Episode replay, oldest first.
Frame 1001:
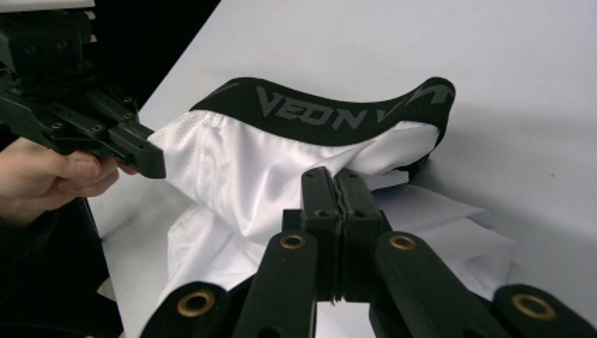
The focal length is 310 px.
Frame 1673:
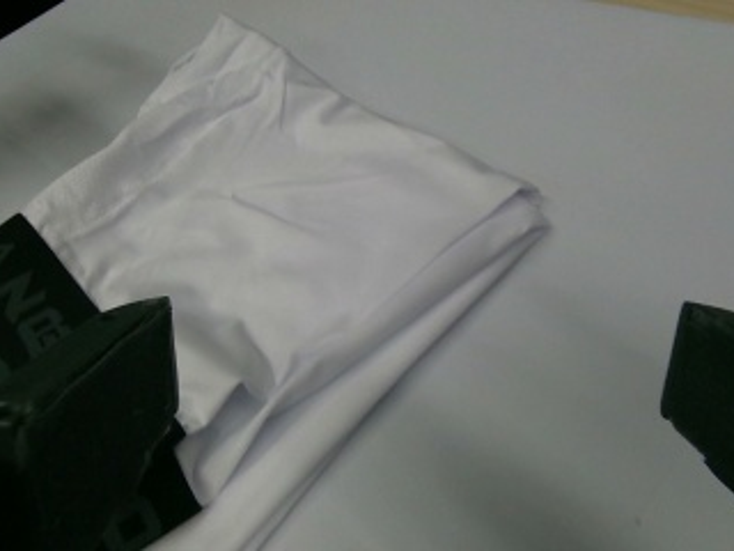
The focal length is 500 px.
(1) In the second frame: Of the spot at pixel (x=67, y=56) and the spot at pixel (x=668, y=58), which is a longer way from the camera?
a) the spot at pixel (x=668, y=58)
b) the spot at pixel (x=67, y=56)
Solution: b) the spot at pixel (x=67, y=56)
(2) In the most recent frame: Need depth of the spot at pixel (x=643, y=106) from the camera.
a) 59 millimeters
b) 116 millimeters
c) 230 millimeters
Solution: c) 230 millimeters
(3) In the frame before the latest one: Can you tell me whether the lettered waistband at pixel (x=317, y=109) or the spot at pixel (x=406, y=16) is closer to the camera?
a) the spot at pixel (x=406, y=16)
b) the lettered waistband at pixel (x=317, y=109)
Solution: b) the lettered waistband at pixel (x=317, y=109)
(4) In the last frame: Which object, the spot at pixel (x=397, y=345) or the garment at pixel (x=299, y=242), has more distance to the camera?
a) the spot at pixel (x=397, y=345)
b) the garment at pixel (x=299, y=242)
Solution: b) the garment at pixel (x=299, y=242)
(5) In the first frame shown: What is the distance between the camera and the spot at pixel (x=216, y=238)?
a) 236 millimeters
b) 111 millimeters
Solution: a) 236 millimeters
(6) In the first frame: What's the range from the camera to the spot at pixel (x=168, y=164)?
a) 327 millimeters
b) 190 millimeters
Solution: b) 190 millimeters
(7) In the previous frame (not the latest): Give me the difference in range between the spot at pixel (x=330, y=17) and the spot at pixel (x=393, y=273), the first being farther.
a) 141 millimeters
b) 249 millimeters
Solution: b) 249 millimeters
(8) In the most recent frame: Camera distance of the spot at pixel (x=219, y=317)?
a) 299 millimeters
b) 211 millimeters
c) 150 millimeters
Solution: b) 211 millimeters
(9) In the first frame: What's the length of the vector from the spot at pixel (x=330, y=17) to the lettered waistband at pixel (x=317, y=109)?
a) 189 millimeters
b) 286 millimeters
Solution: a) 189 millimeters
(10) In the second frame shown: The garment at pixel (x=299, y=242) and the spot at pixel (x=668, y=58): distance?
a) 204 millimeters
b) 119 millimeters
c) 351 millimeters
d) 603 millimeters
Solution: a) 204 millimeters
